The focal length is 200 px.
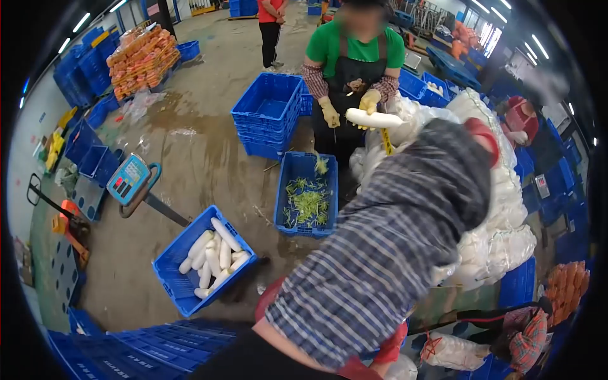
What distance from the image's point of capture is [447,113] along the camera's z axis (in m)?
0.68

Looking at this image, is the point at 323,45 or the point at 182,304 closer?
the point at 323,45

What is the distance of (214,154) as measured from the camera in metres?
1.80

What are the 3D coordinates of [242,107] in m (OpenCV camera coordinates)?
(-0.506, -0.695, 1.407)

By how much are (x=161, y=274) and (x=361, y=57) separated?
1535 mm

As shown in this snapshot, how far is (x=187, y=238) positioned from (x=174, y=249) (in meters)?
0.13

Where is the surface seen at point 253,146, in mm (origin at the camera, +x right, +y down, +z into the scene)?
(-454, -409, 1634)

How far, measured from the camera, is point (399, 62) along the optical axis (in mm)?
689

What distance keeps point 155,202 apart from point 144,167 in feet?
0.92

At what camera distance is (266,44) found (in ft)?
6.82

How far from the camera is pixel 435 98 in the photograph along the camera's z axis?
6.857 feet

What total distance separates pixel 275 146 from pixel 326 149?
43.9 cm

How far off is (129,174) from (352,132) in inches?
55.28

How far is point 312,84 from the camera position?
87.0cm

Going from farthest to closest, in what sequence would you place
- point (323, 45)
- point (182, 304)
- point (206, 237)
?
point (206, 237) → point (182, 304) → point (323, 45)

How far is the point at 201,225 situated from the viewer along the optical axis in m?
1.05

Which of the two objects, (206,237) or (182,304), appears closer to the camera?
(182,304)

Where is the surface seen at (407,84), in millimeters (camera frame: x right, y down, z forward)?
(928, -988, 1380)

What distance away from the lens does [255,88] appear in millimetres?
1547

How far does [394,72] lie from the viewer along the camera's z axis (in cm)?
73.4

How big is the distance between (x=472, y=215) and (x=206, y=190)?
1.85 meters

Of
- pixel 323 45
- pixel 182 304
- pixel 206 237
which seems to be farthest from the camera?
pixel 206 237
